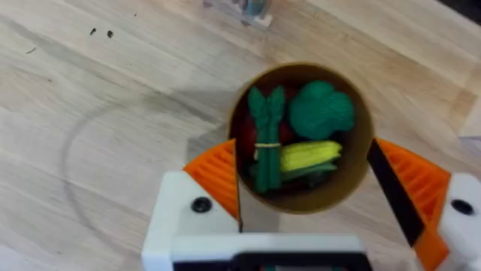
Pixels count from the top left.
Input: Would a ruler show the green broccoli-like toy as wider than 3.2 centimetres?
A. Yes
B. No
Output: A
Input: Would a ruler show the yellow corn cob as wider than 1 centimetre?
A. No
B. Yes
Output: B
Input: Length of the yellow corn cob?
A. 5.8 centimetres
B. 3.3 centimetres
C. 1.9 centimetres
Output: A
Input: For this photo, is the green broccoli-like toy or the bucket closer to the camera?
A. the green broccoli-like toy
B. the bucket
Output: A
